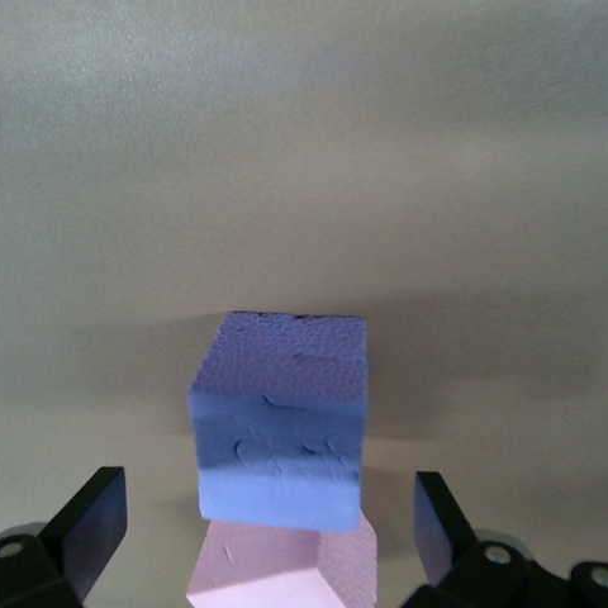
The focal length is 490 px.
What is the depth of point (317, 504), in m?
0.17
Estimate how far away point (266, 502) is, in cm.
17.5
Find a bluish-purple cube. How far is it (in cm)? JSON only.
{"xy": [279, 389], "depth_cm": 15.9}
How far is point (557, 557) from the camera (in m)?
0.26
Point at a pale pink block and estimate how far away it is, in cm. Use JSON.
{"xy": [251, 566], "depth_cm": 20.6}
